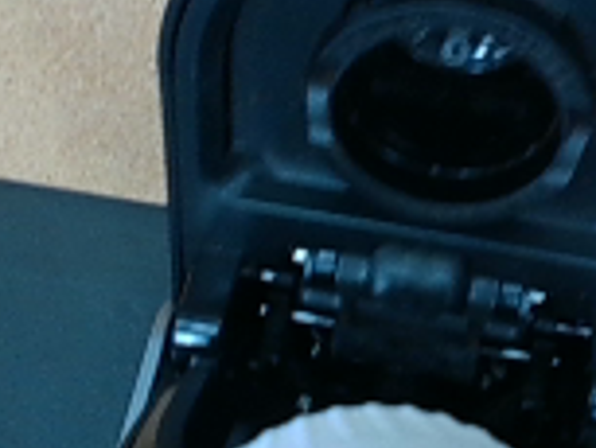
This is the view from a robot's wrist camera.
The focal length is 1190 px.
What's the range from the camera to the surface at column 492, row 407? About 27.8cm.
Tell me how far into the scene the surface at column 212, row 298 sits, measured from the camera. About 27.9cm.
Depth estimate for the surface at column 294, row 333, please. About 29.0cm.
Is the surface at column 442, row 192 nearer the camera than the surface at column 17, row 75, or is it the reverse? The surface at column 442, row 192.
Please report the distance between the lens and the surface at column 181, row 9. About 23.4cm.
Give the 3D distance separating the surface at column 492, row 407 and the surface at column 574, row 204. About 5.2cm.
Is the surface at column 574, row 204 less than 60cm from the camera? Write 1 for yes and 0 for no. 1
